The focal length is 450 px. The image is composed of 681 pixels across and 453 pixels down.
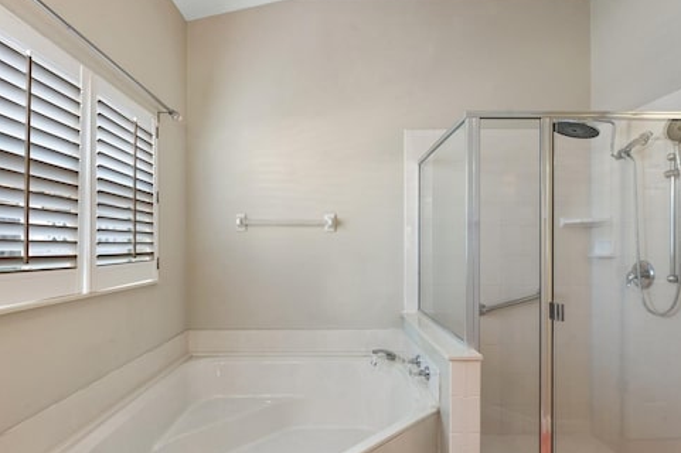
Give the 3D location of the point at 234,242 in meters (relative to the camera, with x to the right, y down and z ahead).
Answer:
(-0.68, 0.11, 2.85)

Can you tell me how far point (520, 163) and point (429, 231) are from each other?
2.11 feet

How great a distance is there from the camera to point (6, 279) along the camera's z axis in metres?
1.31

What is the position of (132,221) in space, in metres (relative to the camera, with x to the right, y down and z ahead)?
(-0.99, -0.02, 2.13)

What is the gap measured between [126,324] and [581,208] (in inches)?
86.4

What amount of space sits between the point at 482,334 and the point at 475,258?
46 centimetres

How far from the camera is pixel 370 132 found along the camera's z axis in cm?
286

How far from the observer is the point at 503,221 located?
220cm

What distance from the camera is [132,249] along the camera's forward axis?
2.11m

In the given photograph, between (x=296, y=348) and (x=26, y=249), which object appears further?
(x=296, y=348)

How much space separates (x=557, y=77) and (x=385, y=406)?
228cm

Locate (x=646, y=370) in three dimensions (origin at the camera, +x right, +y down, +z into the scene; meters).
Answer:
(1.43, 0.67, 2.06)

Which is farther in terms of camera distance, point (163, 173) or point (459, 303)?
point (163, 173)

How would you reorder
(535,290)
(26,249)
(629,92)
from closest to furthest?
(26,249), (535,290), (629,92)

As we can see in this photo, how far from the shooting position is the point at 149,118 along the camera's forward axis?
234 cm

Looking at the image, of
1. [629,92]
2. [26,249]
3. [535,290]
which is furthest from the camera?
[629,92]

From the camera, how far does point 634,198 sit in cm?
212

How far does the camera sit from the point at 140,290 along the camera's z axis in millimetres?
2216

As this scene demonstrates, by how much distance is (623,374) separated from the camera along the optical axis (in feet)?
6.85

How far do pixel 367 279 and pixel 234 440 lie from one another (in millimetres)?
1202

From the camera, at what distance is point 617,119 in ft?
6.57

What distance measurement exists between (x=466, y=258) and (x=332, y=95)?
1.46 meters

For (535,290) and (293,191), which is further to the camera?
(293,191)
